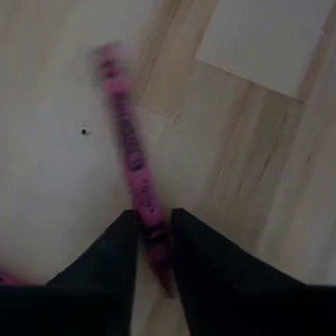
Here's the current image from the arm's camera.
If I wanted my jaws lined up with the magenta crayon near x=125, y=140, how far would I slide sideways? I need it in m. -> My estimate is 0.010 m left.
How far should the end effector advance along its axis to be level with the magenta crayon near x=125, y=140? I need it in m. -> About 0.008 m along the axis.
In the gripper frame, how far must I translate up or down so I'm aligned with the magenta crayon near x=125, y=140? I need it in m. -> Shift 0.028 m up to line up.
